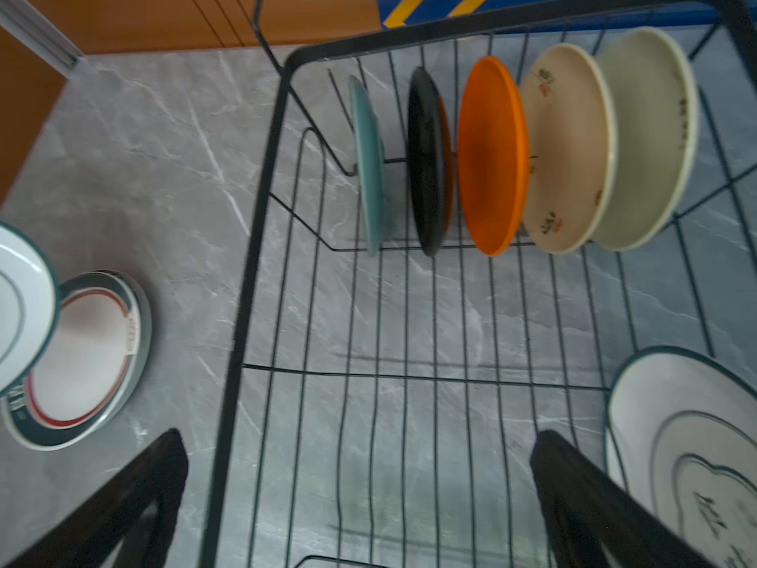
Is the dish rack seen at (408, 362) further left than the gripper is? no
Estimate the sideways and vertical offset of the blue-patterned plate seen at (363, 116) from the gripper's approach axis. Move the gripper 0.3 cm right and 5.7 cm up.
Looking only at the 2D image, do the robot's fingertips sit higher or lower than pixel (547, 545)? In the 2D image, the robot's fingertips appear higher than pixel (547, 545).
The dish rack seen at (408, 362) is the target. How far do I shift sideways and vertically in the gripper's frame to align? The alignment correction needed for the dish rack seen at (408, 362) in the gripper's frame is 4.6 cm right and 15.1 cm down.
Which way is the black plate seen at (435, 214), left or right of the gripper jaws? I'd say right.
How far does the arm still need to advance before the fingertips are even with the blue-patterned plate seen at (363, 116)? About 21.0 cm.
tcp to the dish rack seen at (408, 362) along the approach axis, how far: About 19.0 cm along the axis.
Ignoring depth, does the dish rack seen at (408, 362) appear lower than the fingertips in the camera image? No.
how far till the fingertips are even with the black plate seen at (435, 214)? Approximately 18.0 cm.
